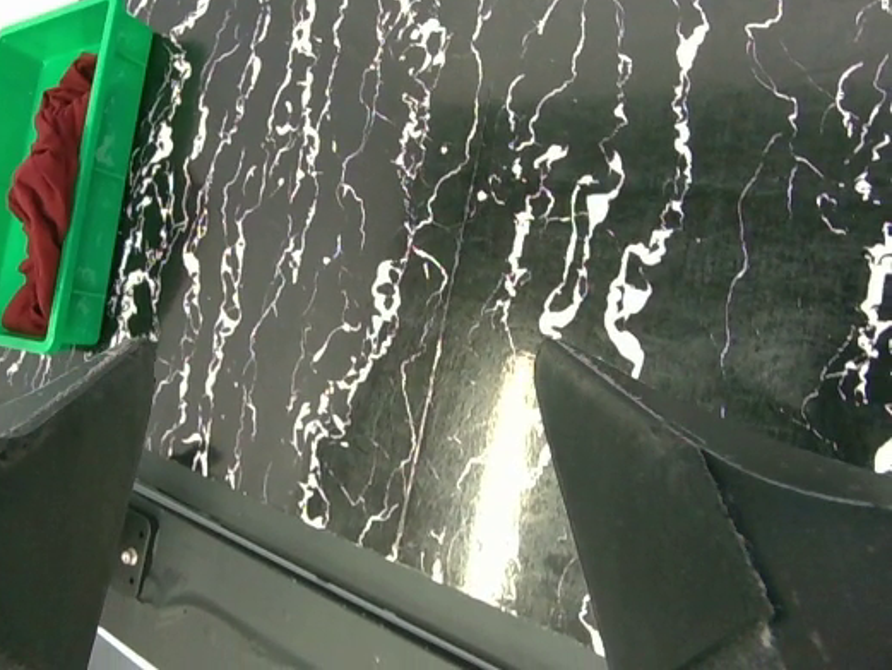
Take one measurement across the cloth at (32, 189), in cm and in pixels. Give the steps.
Actual size ≈ 5.7 cm
Edges: (10, 186), (72, 196)
Apparent size = √((72 - 10)² + (196 - 186)²) = 63 px
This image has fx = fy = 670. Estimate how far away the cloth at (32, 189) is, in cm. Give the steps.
Depth = focal length · actual size / apparent size = 670 · 5.7 / 63 = 60.6 cm
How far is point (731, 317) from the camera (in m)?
0.36
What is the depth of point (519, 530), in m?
0.41
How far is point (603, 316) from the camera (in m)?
0.40
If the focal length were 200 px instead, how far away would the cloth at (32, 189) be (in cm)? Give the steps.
Depth = focal length · actual size / apparent size = 200 · 5.7 / 63 = 18.1 cm
